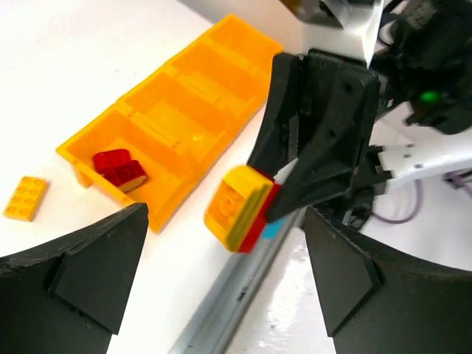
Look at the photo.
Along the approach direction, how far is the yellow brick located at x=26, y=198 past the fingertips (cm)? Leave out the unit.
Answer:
15.8
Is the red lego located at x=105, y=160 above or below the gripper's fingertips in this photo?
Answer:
above
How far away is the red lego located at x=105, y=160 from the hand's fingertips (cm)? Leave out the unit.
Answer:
38.6
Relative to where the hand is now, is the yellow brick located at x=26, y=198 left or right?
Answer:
left
